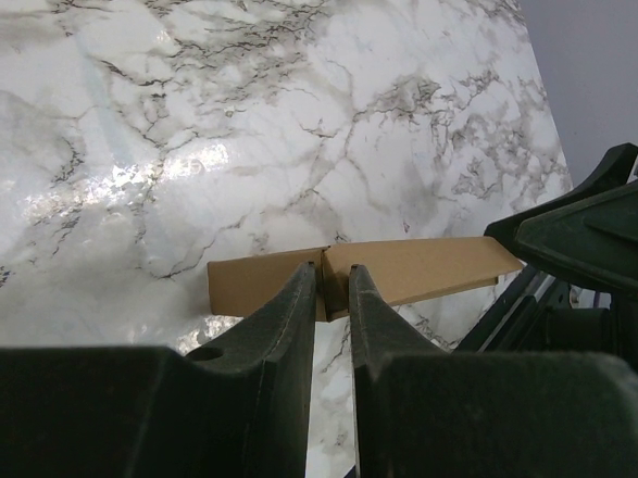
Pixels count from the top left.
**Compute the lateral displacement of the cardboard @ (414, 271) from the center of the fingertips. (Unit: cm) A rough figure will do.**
3 centimetres to the right

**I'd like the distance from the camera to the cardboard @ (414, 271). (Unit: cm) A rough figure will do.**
18 centimetres

